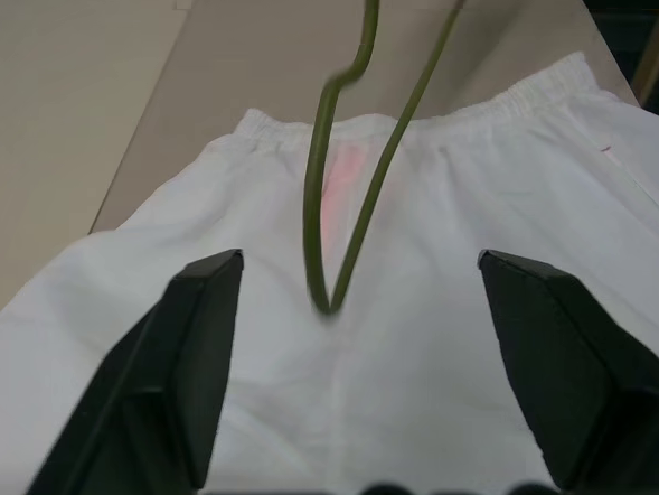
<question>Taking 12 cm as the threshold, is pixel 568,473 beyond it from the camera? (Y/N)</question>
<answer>N</answer>
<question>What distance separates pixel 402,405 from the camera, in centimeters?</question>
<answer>21.1 cm or so.</answer>
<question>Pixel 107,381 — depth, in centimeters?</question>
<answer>6.3 cm from the camera.</answer>
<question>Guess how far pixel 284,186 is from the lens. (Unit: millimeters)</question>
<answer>Approximately 307 mm.</answer>
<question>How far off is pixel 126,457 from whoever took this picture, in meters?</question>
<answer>The camera is 0.062 m from pixel 126,457.</answer>
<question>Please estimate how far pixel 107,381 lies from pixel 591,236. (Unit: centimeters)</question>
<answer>My estimate is 25.4 cm.</answer>
